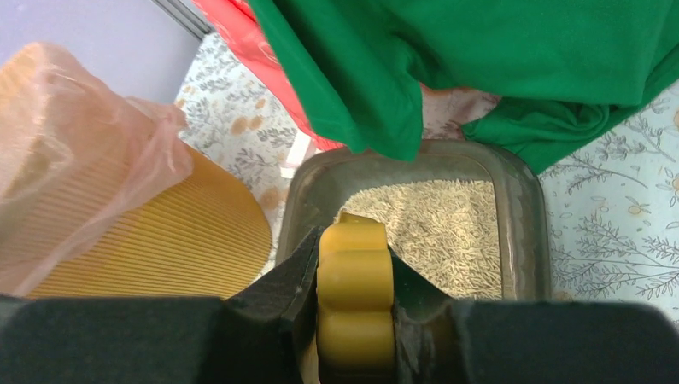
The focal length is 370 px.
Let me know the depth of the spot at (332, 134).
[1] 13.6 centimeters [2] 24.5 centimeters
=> [2]
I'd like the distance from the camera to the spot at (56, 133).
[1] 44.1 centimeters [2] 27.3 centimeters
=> [2]
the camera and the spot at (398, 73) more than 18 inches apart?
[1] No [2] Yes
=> [1]
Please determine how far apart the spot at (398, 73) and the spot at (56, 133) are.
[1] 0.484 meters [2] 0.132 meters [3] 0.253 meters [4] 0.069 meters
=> [3]
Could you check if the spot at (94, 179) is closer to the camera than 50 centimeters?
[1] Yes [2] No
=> [1]
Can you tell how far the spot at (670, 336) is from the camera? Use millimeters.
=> 31 millimeters
